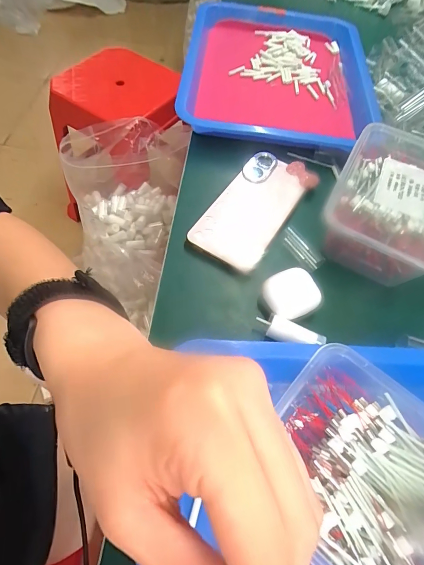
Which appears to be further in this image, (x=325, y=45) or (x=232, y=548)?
(x=325, y=45)

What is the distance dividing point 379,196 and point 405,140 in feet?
0.347

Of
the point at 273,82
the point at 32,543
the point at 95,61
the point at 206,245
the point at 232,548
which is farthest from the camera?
the point at 95,61

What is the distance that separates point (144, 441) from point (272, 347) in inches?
7.24

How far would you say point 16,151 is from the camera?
1333mm

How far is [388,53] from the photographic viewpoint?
54.1cm

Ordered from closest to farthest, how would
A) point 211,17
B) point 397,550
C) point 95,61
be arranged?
point 397,550 < point 211,17 < point 95,61

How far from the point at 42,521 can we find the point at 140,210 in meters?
0.582

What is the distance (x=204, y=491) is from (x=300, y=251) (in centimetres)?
28.2

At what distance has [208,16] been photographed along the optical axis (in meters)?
0.555

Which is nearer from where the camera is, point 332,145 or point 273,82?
point 332,145

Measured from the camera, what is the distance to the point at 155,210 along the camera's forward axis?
2.617ft

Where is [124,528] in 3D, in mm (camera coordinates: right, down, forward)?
(-26, 72, 98)

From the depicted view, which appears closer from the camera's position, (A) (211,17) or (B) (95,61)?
(A) (211,17)

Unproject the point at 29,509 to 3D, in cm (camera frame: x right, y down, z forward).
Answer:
(-21.7, 26.9, 39.8)

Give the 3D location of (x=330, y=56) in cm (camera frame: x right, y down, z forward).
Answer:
(19.0, -36.2, 53.7)

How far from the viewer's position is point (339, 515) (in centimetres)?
21.3

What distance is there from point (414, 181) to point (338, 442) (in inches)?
10.11

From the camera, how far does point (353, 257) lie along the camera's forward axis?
1.124 feet

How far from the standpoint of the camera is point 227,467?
83 mm

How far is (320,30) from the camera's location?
1.825ft

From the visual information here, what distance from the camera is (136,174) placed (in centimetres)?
90.2

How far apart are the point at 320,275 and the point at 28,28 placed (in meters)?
2.229
